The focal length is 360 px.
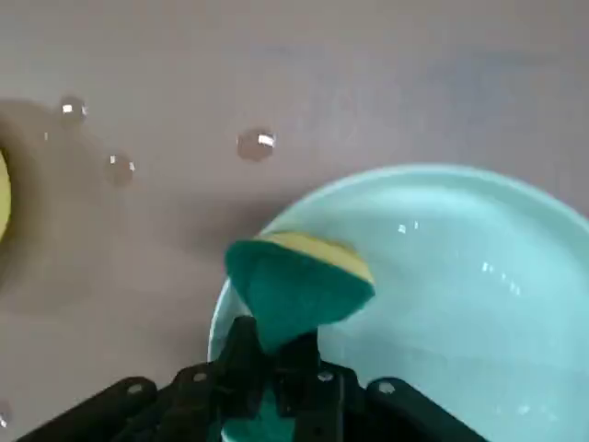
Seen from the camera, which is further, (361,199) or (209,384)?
(361,199)

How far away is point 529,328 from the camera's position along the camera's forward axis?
0.508 ft

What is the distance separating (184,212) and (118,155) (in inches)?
1.78

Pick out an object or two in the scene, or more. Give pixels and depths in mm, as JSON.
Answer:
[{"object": "sponge", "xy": [300, 281], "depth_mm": 129}, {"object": "IKEA plate", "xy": [479, 304], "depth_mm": 158}]

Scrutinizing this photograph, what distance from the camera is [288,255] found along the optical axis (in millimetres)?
131

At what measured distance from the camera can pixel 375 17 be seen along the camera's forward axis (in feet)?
0.499

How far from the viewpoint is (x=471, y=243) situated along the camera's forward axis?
0.504 ft

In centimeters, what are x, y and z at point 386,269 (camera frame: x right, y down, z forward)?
(4.0, 2.0, 16.2)

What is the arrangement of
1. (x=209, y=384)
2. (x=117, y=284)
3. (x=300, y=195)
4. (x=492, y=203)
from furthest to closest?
(x=117, y=284)
(x=300, y=195)
(x=492, y=203)
(x=209, y=384)

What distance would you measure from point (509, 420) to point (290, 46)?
0.645 feet

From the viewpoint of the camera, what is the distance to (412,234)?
15.7 centimetres

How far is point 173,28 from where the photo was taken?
16.7 cm

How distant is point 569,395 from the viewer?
154 mm

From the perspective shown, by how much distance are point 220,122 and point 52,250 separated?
11.8 centimetres

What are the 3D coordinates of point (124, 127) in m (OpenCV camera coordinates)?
(-0.086, -0.049, 0.177)

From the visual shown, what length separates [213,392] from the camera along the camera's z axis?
97 millimetres

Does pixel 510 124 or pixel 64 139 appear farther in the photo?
pixel 64 139

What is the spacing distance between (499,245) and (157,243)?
0.527 feet
